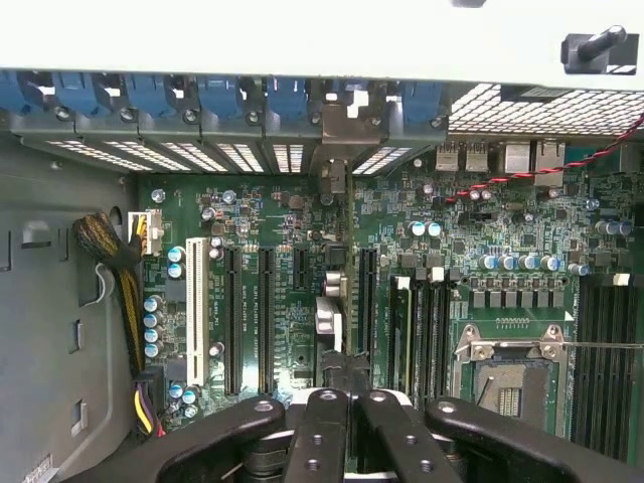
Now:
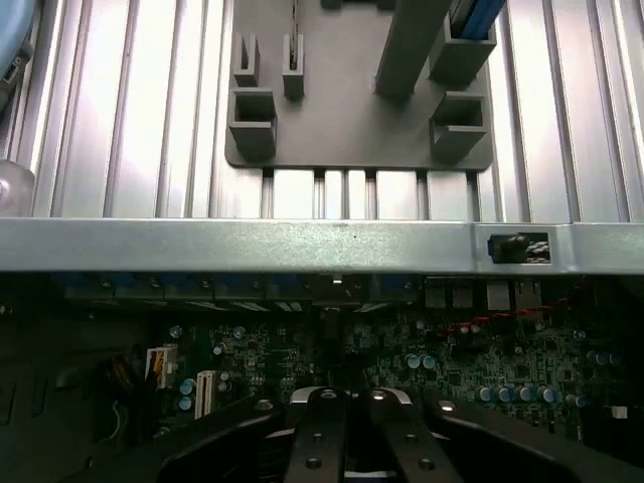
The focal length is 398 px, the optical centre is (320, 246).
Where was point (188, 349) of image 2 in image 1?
[174, 216]
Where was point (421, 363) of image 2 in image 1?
[426, 230]
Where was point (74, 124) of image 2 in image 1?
out of view
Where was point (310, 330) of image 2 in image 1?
[308, 195]
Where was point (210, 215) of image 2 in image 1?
hidden
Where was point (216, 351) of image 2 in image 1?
[205, 216]
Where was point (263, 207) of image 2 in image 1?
hidden
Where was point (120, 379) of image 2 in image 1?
[99, 239]
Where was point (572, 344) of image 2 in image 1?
[583, 214]
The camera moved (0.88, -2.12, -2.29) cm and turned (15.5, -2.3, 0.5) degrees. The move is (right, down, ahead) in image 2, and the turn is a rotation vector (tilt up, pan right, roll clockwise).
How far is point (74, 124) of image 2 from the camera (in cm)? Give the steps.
Match in image 1: out of view, so can't triangulate
Depth by eye: about 31.2 cm
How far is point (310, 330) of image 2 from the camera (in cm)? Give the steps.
Match in image 1: (308, 195)
Lens distortion: small
Corrected for the turn = (308, 195) rotated by (-15.5, 2.3, -0.5) degrees = (324, 303)
Disparity in y = 303 - 330 = -27 px
Pixels from centre = 303 - 246 = 57 px
Depth = (focal length * move down - pixels from centre * move ahead) / disparity = (398 * (-2.12) - 57 * (-2.29)) / (-27) = (-843.76 - (-130.53)) / (-27) = -713.23 / (-27) = 26.4 cm
